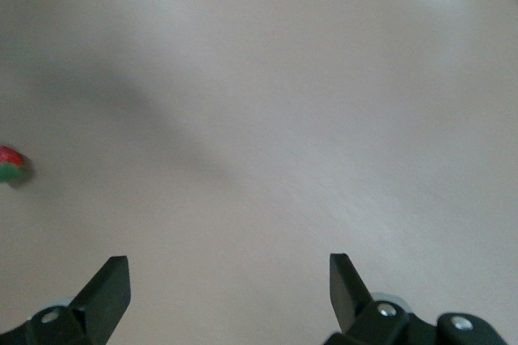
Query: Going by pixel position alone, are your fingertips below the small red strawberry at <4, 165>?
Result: yes
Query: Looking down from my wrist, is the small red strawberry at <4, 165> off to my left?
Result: yes
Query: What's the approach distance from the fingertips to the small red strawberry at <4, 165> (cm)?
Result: 16.2cm
